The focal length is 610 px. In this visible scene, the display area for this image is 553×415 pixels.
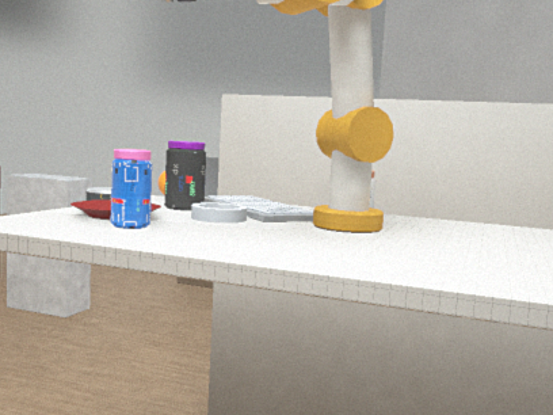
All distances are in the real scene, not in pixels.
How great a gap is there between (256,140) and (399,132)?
40.9cm

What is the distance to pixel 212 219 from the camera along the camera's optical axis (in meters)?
1.071

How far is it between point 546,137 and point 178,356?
1.864m

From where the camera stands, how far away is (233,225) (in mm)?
1048

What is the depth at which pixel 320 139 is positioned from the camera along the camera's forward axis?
1.097m

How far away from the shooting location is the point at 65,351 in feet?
8.946

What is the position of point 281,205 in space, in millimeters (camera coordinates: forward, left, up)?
(1253, -10, 4)

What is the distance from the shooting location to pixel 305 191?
68.68 inches

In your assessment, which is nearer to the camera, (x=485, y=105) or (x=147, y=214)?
(x=147, y=214)

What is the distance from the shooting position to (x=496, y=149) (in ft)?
5.141

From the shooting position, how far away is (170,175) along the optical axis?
3.968 ft

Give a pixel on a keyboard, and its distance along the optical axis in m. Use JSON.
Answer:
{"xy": [264, 209], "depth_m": 1.166}

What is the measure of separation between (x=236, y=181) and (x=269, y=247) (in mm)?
967

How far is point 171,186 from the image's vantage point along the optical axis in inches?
47.59

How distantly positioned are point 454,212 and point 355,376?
21.34 inches

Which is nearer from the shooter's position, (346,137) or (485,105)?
(346,137)

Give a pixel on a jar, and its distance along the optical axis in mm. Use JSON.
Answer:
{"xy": [130, 189], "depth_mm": 937}

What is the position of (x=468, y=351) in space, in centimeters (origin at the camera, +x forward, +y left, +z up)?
(163.4, -51.0, -38.4)
